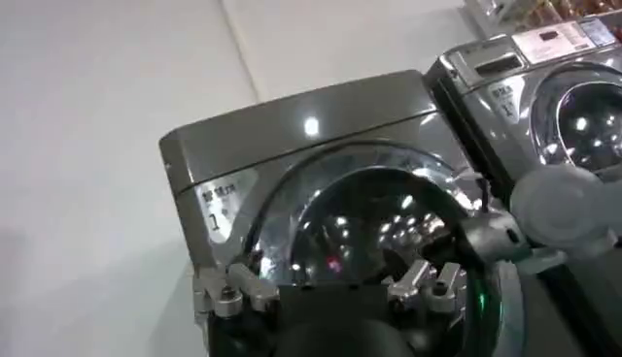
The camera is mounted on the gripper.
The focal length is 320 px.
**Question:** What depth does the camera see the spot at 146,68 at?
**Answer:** about 156.6 cm

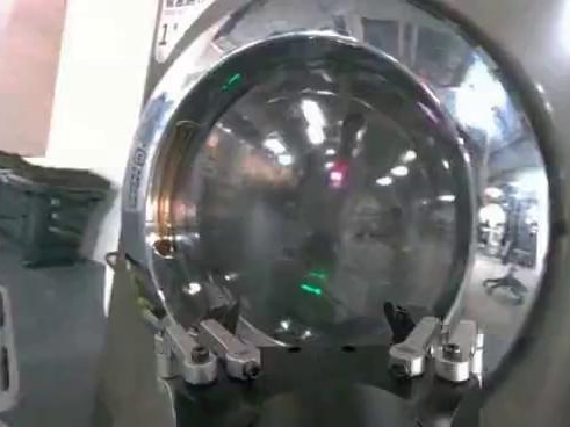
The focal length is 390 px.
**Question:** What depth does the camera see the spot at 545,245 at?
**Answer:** about 36.5 cm

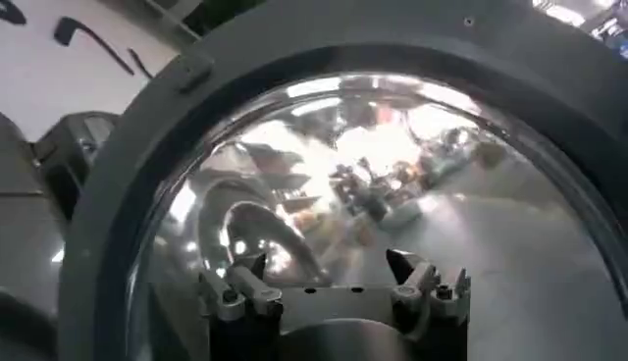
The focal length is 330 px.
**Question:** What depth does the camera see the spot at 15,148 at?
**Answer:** about 41.6 cm

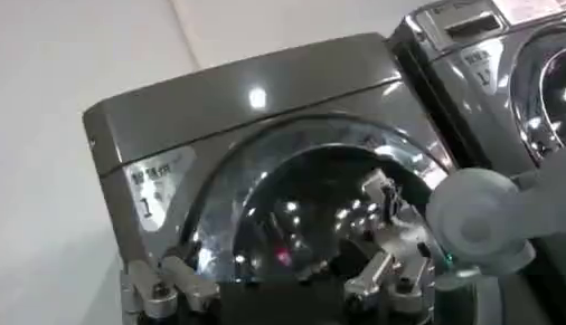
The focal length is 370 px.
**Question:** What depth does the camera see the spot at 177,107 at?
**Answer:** about 65.6 cm

